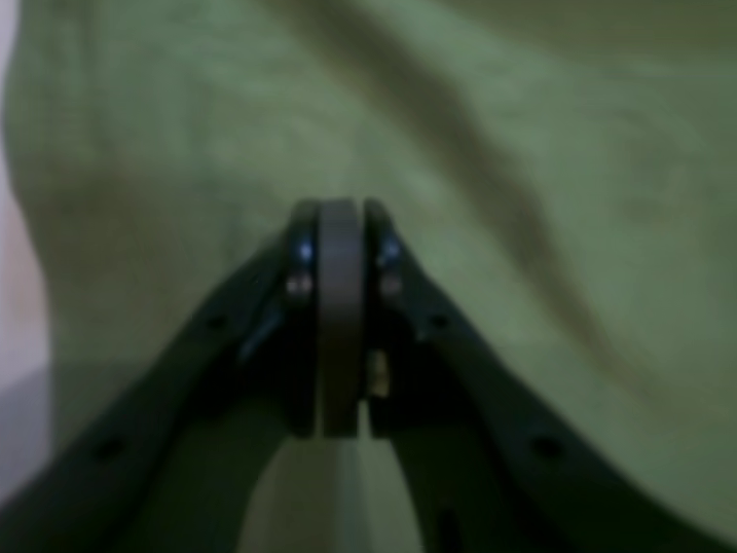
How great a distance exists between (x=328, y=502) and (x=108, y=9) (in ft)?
0.439

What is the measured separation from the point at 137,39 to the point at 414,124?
7.2 cm

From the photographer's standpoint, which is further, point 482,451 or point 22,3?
point 22,3

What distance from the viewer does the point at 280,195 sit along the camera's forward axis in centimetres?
13.8

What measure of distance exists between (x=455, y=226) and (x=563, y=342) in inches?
1.55

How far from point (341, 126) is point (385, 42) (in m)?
0.023

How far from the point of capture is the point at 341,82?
0.453 feet

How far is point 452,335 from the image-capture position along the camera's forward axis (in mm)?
81

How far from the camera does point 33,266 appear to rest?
0.435ft

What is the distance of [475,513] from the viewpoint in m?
0.069

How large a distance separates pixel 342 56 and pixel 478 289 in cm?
6.7

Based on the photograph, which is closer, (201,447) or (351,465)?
(201,447)

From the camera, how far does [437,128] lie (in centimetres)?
13.8

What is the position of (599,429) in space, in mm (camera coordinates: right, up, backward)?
(58, -38, -144)

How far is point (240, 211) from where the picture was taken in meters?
0.138

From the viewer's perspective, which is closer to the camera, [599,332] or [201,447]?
[201,447]

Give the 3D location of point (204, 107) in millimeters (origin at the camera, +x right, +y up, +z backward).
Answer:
(-41, 43, -137)

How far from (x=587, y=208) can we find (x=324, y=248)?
7.4 centimetres

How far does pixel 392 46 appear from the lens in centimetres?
13.6

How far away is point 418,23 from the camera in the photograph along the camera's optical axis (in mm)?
137

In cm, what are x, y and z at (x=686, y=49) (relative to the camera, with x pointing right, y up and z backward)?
(7.9, 5.7, -14.2)
